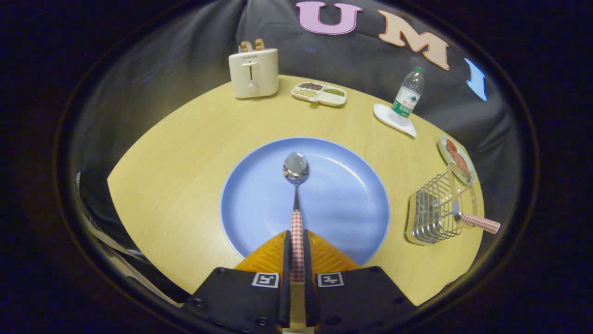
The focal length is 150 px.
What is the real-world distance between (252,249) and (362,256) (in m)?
0.124

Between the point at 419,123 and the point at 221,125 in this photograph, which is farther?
the point at 419,123

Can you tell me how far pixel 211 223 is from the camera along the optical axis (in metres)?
0.173

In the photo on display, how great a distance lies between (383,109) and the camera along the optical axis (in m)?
0.397

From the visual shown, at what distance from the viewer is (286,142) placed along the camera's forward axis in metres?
0.226

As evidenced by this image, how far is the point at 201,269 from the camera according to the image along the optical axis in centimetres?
13.0

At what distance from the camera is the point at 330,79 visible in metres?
0.541

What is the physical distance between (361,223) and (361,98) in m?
0.486

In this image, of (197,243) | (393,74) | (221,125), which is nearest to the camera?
(197,243)

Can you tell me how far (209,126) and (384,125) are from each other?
44.4 centimetres

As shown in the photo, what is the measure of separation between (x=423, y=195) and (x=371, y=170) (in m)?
0.107

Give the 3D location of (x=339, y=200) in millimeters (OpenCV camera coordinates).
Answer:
(54, 42, 199)

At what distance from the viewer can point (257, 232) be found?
0.165m

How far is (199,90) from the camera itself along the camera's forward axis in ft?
1.918

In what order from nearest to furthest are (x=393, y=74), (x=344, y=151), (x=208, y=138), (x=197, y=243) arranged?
(x=197, y=243), (x=344, y=151), (x=208, y=138), (x=393, y=74)

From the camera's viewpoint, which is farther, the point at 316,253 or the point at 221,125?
the point at 221,125

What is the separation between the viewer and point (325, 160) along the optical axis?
0.235 metres

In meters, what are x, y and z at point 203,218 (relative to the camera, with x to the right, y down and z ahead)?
(-0.137, 0.074, 0.176)

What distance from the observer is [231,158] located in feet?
0.786

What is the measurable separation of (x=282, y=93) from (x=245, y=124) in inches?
8.00

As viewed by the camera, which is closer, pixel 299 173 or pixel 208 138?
pixel 299 173

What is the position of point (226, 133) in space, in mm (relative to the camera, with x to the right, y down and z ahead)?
(-152, -94, 279)

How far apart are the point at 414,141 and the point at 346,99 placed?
0.255 m
